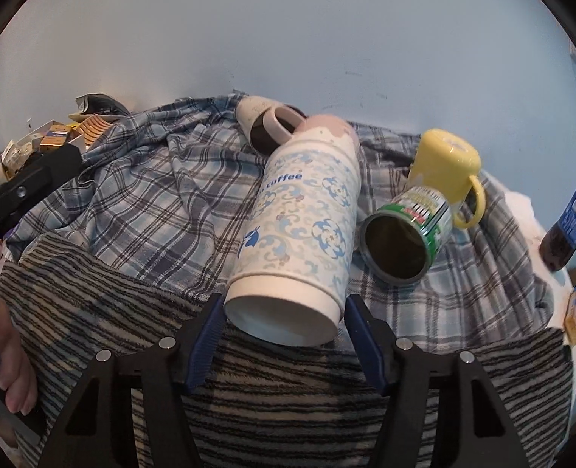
Taking depth into account, what's the distance between the yellow mug at (x=447, y=170) and the green can at (x=409, y=231)? (Unit: inches) A rough figure will do. Tell me briefly.
Answer:
About 5 inches apart.
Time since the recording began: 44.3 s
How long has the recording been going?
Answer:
The recording has been going for 44.3 s.
Which of the green can at (x=409, y=231) and the pink lid at (x=333, y=124) is at the front, depth-wise? Answer in a sentence.
Answer:
The green can is the nearer one.
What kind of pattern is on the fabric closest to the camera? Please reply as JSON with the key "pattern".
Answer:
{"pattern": "striped"}
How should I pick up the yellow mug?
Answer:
Gently, by its handle.
Which is at less depth: the yellow mug at (x=447, y=170) or the spot at (x=407, y=213)? Tell me briefly.
Answer:
Should be the spot at (x=407, y=213).
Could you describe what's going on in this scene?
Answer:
A dark two-fingered gripper is reaching toward a pale cylindrical object lying on rumpled fabric. Other items, including a yellow mug, rest on the cloth nearby. A plain pale wall fills the background.
